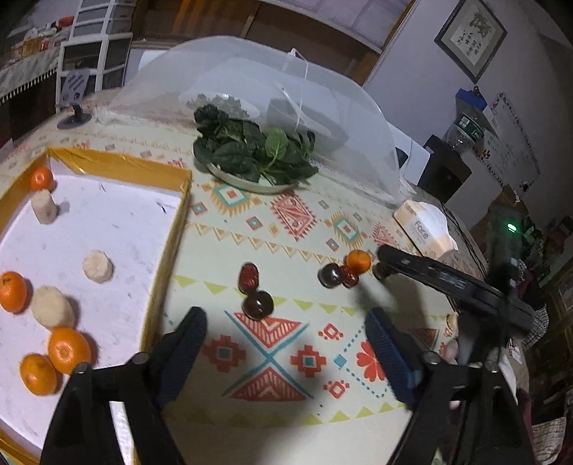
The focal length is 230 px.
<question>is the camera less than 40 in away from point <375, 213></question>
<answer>yes</answer>
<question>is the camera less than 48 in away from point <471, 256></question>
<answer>yes</answer>
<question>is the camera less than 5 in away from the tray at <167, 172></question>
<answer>no</answer>
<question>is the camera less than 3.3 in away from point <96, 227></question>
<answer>no</answer>
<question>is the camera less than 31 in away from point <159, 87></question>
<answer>yes</answer>
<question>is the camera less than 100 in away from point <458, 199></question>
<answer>yes</answer>
